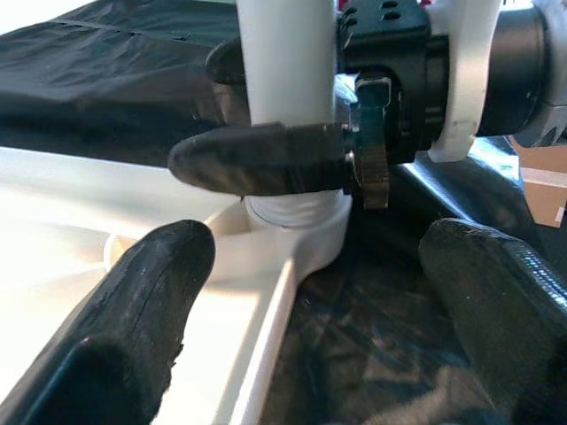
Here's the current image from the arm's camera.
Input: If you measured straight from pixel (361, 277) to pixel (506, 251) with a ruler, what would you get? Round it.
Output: Approx. 12 cm
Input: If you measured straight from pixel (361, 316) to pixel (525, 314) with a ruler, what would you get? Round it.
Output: Approx. 12 cm
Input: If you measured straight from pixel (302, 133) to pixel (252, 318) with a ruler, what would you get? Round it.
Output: Approx. 9 cm
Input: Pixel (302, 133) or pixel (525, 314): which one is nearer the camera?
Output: Pixel (525, 314)
